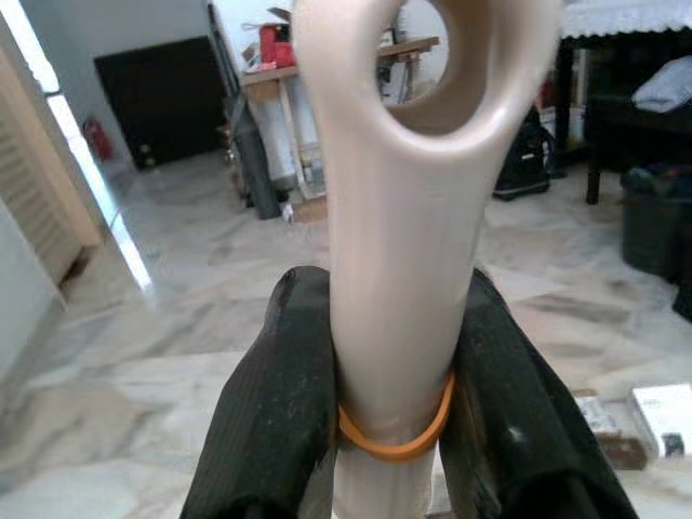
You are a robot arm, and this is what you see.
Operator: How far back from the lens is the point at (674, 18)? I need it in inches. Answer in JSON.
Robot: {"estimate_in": 55.0}
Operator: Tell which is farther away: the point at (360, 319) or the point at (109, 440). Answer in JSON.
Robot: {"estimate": "point at (109, 440)"}
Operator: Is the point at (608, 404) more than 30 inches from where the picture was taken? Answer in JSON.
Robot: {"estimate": true}
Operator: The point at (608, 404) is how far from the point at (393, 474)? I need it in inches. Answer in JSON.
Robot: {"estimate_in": 42.7}
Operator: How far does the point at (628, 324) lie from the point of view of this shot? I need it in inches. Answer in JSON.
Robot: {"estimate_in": 45.5}
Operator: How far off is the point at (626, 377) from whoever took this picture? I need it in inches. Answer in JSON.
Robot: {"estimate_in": 39.9}
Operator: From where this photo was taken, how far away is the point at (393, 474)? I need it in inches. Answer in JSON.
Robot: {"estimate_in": 3.1}
